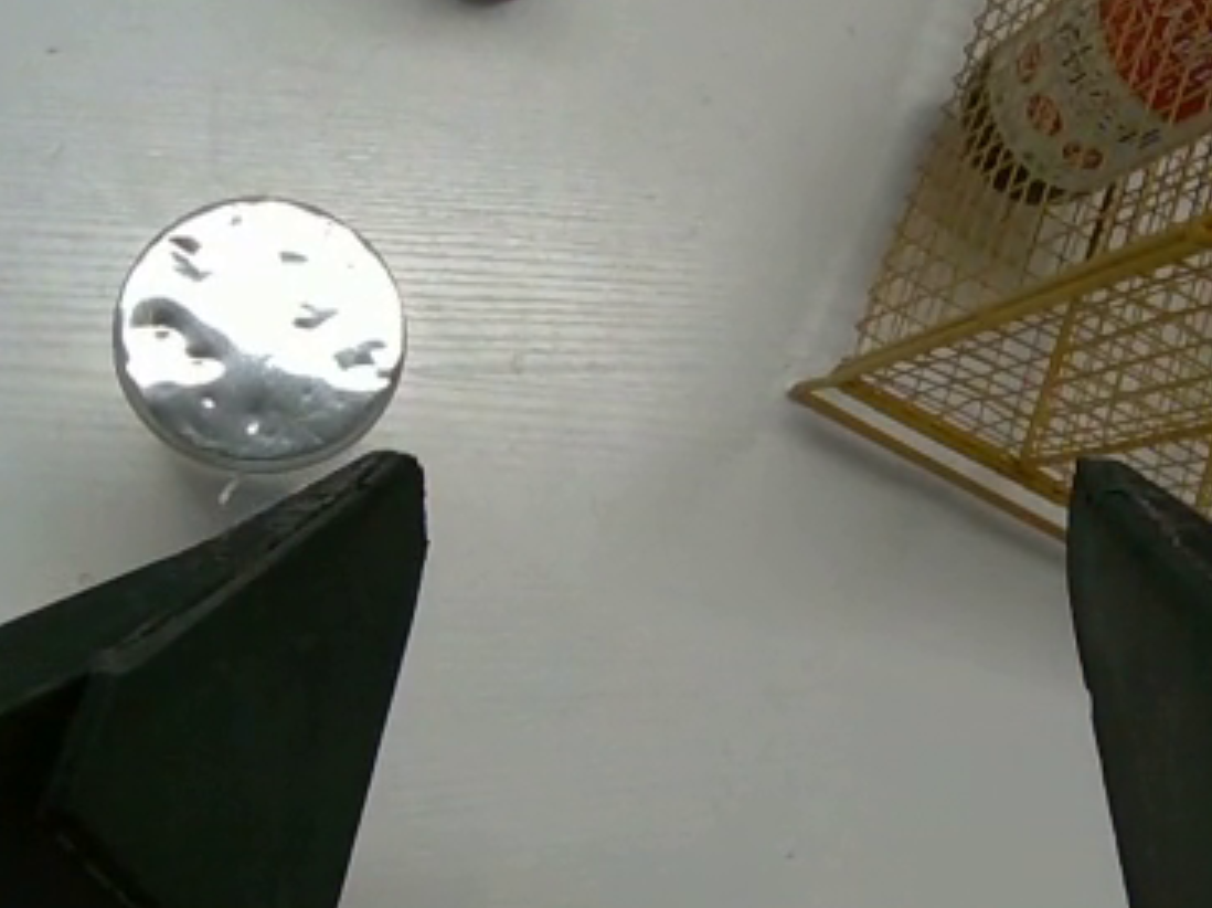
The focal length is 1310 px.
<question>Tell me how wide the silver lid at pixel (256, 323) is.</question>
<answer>5.6 cm.</answer>
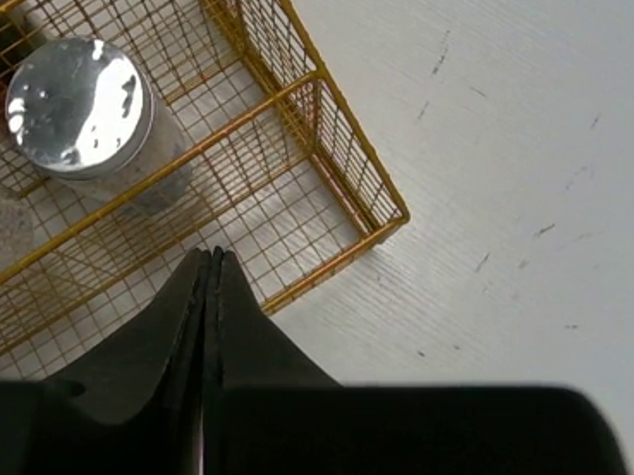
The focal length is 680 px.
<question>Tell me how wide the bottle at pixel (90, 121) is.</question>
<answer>5.6 cm.</answer>
